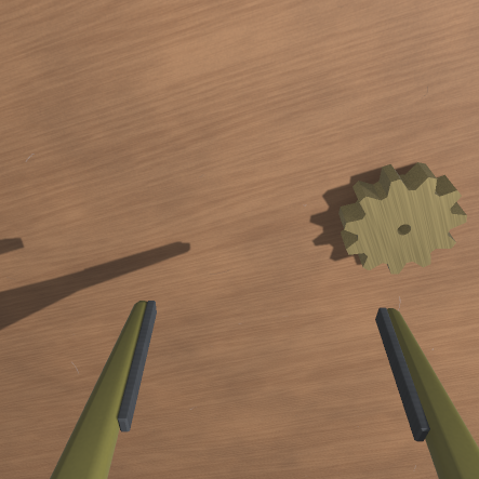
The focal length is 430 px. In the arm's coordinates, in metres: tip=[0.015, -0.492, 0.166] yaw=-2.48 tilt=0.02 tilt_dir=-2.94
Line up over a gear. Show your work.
Gear: pixel (401, 218)
Spot straight below the gripper: (257, 196)
Gap right in the picture ≈ 0.059 m
Gap up in the picture ≈ -0.002 m
Picture right, in the arm's axes = (cos(yaw), sin(yaw)) = (cos(-2.48), sin(-2.48)) = (-0.789, -0.614)
Picture up, in the arm's axes = (-sin(yaw), cos(yaw)) = (0.614, -0.789)
Move = gap right * picture right + gap up * picture up = 0.059 * (-0.789, -0.614) + (-0.002) * (0.614, -0.789) = (-0.048, -0.035) m
Target = tip + move = (0.015, -0.492) + (-0.048, -0.035) = (-0.033, -0.527) m
Distance to move = sqrt((-0.048)^2 + (-0.035)^2) = 0.059 m
Lined up before moving (within 0.02 m)? 0.059 >= 0.02, so no
